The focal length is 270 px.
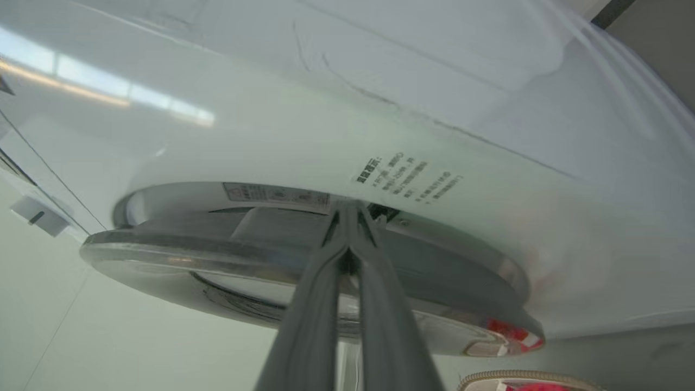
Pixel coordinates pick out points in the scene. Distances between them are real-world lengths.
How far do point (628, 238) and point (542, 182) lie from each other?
8.5 cm

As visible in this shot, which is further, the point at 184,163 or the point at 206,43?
the point at 184,163

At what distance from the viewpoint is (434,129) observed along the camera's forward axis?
4.32 inches

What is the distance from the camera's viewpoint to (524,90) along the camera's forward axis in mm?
131

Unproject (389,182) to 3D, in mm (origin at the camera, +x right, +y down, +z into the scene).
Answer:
(22, -5, 134)

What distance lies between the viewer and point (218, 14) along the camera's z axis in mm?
94

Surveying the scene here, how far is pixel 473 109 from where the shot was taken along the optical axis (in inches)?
4.64

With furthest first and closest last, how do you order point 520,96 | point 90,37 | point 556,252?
point 556,252, point 520,96, point 90,37

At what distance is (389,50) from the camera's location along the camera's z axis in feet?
0.37

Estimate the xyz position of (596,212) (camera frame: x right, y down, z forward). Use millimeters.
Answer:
(136, 11, 139)

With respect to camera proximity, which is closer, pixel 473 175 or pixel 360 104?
pixel 360 104

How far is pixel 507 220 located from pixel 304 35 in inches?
5.51

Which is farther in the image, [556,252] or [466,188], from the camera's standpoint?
[556,252]

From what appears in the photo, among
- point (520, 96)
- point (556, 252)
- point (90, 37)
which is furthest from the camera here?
point (556, 252)

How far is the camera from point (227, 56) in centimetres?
9.3

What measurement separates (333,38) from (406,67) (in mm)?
32

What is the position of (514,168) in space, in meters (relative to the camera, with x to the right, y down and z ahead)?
(0.077, -0.011, 0.121)

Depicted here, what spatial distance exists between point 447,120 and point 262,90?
0.08 meters

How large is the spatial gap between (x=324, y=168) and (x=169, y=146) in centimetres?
8.0

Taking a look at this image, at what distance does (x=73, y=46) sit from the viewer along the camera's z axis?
0.09 metres

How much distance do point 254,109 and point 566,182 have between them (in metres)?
0.15

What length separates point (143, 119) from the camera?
0.12 metres

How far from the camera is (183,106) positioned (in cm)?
11.2
